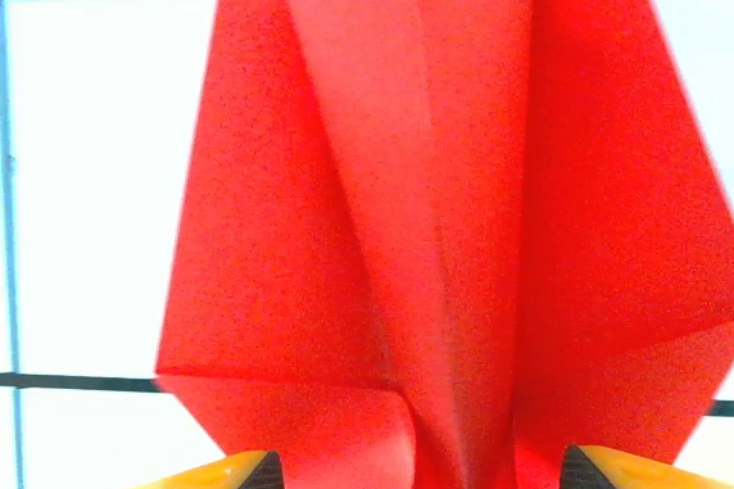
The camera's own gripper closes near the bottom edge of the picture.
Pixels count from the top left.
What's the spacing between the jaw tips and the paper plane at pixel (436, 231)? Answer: ~46 millimeters
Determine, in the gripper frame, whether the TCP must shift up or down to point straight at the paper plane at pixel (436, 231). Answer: up
